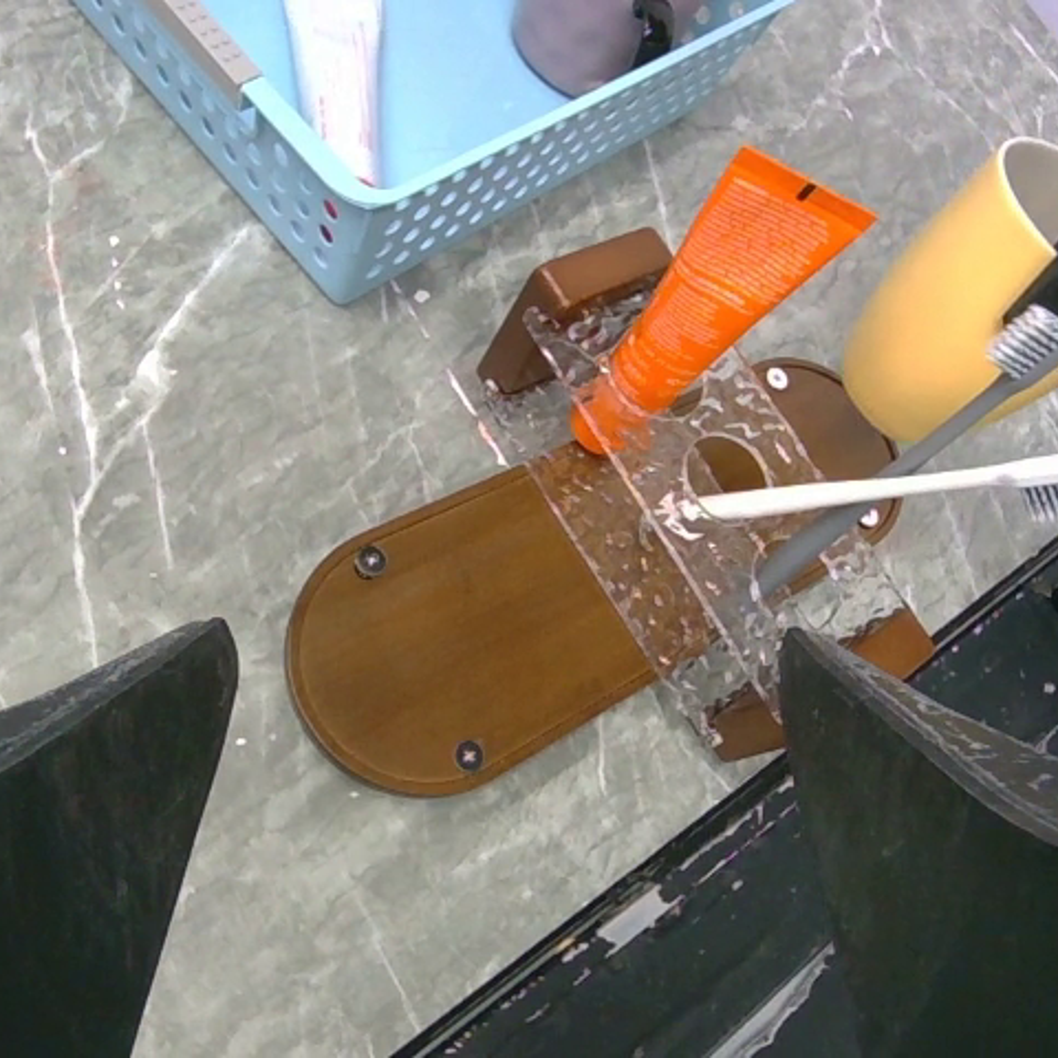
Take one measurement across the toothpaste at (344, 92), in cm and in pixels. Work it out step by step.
True size ≈ 3.4 cm
Edge pixels: (300, 92), (378, 92)
Size in pixels = 378 - 300 = 78 px
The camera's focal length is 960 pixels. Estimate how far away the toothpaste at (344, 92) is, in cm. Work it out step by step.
Distance = focal length × true size / size in pixels = 960 × 3.4 / 78 = 41.8 cm
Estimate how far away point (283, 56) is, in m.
0.443
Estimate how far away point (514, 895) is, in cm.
35.1
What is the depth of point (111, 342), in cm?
37.0
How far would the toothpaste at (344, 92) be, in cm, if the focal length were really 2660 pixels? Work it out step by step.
Distance = focal length × true size / size in pixels = 2660 × 3.4 / 78 = 115.9 cm
